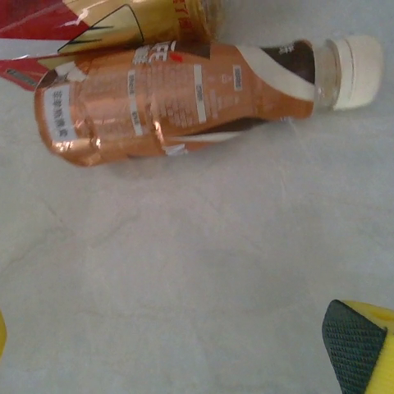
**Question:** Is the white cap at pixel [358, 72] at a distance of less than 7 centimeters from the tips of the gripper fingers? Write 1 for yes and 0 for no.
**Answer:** 0

